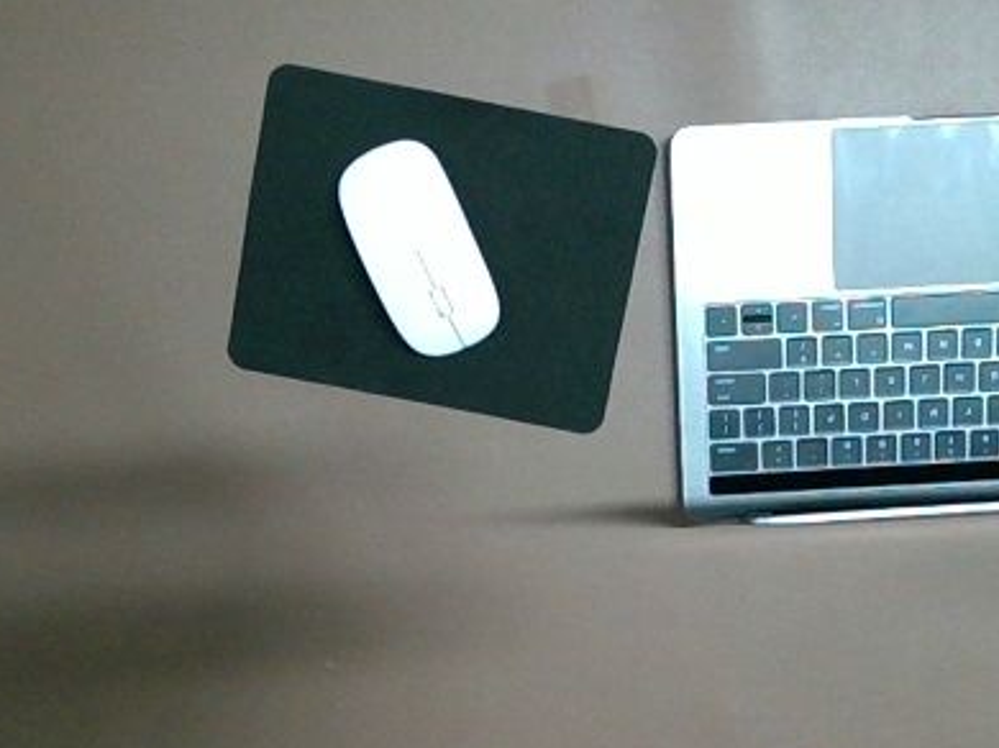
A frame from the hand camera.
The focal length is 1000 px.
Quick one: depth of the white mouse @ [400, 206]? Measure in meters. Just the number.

0.501

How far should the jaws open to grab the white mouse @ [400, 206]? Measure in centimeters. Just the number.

5.5

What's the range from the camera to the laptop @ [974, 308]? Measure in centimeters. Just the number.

52.3

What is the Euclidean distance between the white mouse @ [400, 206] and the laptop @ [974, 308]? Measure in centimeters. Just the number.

30.4

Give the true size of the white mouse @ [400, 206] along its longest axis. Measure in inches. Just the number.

4.3

